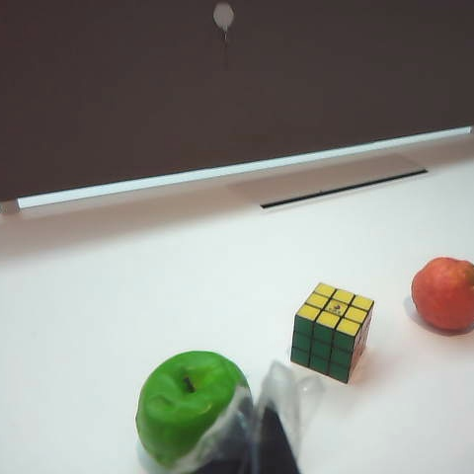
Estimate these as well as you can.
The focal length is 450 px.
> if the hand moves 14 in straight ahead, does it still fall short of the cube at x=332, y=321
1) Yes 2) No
2)
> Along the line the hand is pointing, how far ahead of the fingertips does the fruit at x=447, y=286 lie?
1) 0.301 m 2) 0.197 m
1)
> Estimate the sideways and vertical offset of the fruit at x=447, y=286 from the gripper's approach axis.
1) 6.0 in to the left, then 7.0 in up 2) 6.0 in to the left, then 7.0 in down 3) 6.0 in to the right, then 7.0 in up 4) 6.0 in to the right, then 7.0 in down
4)
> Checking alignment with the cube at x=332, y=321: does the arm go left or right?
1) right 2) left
1)
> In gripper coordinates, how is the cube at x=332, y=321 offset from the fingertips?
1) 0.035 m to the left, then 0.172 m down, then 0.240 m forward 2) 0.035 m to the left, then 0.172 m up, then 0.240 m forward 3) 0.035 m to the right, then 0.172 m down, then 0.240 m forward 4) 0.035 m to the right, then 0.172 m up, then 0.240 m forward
3)
